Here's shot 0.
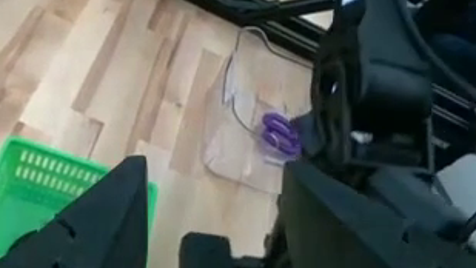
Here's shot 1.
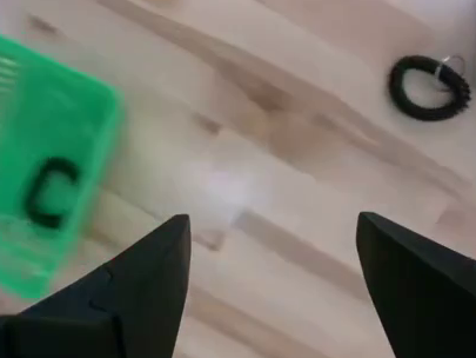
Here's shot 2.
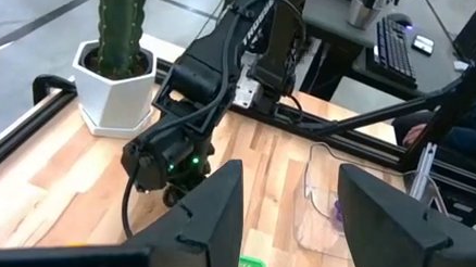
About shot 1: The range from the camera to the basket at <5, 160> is 0.29 m.
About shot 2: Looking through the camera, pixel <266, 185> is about 0.68 m away.
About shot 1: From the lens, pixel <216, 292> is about 0.30 m away.
